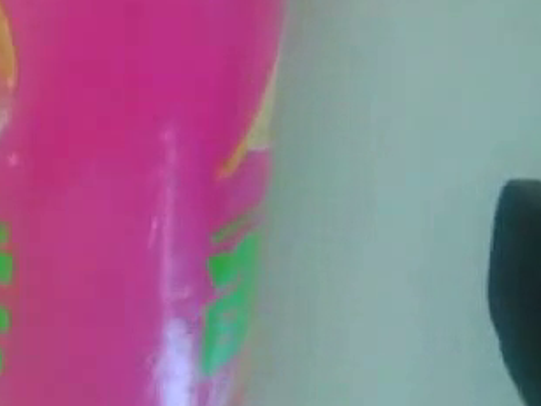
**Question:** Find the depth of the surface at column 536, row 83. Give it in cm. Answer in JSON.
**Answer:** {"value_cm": 20.3}

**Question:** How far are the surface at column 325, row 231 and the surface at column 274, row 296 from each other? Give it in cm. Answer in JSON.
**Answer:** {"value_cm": 2.4}

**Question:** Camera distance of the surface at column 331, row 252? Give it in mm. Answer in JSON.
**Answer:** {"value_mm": 227}

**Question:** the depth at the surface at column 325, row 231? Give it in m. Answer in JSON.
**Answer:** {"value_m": 0.225}

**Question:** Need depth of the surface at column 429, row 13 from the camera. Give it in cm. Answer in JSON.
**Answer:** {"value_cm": 19.9}

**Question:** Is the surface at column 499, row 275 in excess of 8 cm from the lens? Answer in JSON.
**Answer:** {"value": true}

